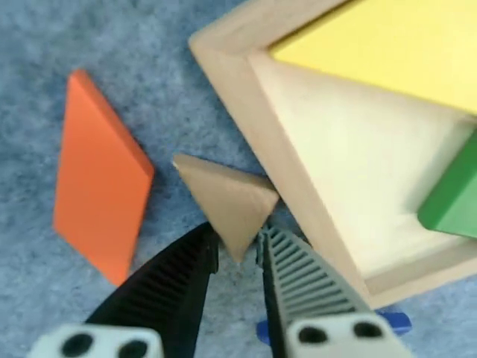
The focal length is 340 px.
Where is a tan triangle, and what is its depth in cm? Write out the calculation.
Pixel: (226, 200)
Edge pixels: (203, 211), (257, 176)
Size in the image = sqrt((257 - 203)^2 + (211 - 176)^2) = 64 px
Actual size: about 2.0 cm
Depth = focal length * actual size / size in the image = 340 * 2.0 / 64 = 10.6 cm
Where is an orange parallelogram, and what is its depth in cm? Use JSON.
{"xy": [98, 175], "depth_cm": 9.5}
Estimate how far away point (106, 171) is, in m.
0.09
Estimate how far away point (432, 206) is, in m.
0.11
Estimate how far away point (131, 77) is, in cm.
8.8
